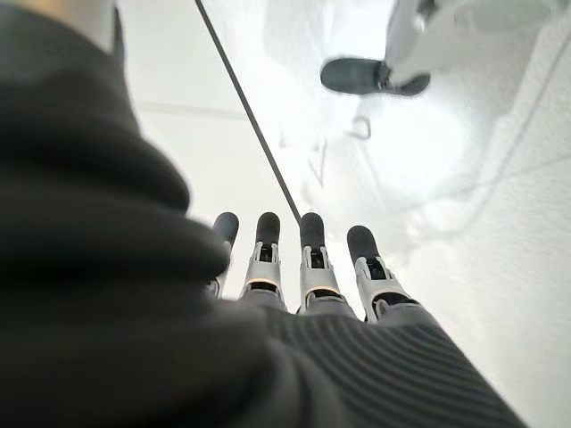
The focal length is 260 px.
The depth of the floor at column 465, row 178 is 47.2 cm.
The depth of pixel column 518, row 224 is 45.7 cm.
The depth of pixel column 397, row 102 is 48.2 cm.
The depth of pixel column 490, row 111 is 43.7 cm.
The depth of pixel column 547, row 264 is 45.4 cm.
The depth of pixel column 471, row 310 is 51.4 cm.
